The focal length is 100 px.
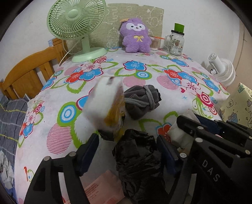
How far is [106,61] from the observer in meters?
0.315

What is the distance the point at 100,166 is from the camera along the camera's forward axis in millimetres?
106

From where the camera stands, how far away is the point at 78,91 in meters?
0.201

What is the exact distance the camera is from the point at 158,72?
0.256 metres

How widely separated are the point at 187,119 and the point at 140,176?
0.085 meters

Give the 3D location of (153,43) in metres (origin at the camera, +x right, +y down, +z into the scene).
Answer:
(0.140, -0.348, 0.405)

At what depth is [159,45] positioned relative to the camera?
47.5 centimetres

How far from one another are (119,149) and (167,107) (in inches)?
4.73

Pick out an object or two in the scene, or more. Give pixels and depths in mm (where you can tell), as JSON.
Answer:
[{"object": "tablecloth", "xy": [157, 75], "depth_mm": 245}, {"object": "grey pouch", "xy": [142, 102], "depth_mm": 136}, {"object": "blurred white pack", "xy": [105, 106], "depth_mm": 72}, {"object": "glass jar", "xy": [175, 42]}, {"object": "pink packet", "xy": [102, 187], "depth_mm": 83}, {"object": "wooden bedhead", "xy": [28, 73]}]

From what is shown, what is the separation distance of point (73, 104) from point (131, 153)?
153 millimetres

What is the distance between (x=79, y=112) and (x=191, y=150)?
0.566 feet

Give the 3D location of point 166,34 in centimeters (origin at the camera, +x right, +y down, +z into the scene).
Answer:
(24.4, -46.5, 42.1)

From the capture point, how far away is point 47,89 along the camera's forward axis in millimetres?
218

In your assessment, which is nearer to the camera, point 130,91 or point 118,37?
point 130,91

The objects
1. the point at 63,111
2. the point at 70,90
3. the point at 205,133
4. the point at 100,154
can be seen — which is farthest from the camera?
the point at 70,90

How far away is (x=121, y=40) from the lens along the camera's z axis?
442 mm

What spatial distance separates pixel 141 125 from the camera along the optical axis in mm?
146

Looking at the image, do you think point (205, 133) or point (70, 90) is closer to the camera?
point (205, 133)
